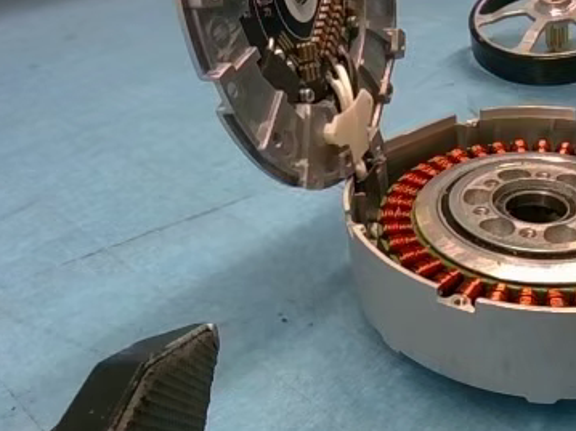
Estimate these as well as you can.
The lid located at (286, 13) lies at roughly 141 millimeters from the camera.
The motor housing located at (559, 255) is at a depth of 132 millimeters.
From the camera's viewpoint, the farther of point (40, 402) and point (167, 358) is point (40, 402).
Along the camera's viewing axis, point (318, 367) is 151 millimeters out.
